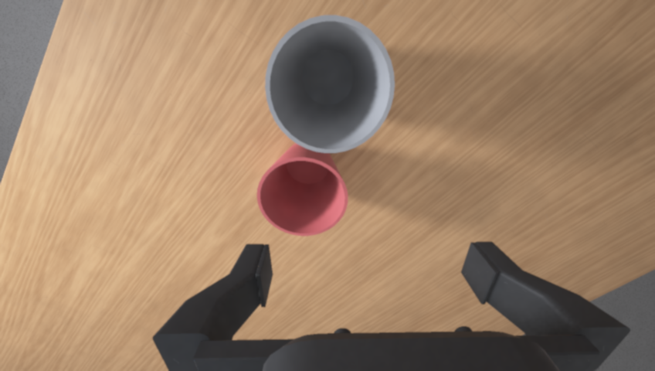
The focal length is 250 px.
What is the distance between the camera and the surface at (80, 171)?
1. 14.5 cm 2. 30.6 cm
2
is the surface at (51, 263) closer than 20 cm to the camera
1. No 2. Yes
1
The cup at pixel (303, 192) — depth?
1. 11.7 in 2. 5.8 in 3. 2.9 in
1
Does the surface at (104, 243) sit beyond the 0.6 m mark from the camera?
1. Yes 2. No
2
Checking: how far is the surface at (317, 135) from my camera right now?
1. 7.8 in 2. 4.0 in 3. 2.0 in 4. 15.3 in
1
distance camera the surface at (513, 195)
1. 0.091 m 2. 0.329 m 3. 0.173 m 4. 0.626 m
2
